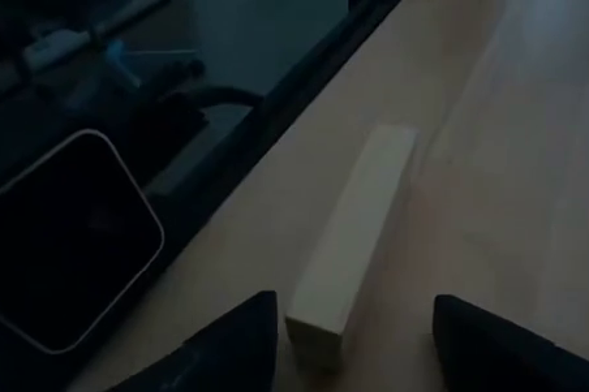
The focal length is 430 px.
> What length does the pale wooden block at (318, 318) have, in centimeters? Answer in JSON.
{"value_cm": 7}
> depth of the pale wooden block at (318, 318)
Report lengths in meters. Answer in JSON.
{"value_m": 0.09}
